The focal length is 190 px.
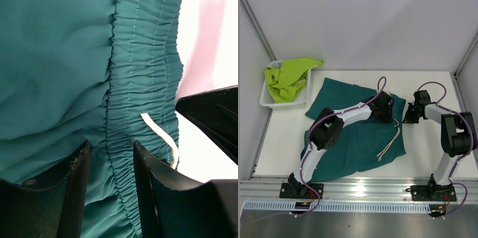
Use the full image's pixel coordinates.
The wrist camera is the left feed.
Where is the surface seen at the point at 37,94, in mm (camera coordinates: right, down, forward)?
(-44, -13, 101)

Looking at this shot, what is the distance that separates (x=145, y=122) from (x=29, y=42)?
0.290 feet

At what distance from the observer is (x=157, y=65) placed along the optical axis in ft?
0.429

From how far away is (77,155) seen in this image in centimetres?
10.8

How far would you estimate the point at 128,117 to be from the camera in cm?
13.0

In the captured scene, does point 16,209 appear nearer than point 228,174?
Yes

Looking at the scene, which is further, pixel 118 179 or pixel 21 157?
pixel 118 179

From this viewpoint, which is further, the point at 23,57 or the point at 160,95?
the point at 160,95

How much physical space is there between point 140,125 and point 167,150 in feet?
0.133

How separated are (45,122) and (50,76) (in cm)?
2.6

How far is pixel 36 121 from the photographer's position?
10.3 cm

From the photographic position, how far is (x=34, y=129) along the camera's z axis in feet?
0.342

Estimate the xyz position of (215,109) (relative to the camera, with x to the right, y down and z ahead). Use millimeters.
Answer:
(75, -7, 151)

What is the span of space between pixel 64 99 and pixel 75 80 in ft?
0.039

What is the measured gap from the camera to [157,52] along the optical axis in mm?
128

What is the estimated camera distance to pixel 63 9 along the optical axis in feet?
0.312

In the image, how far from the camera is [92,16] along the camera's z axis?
0.339 ft

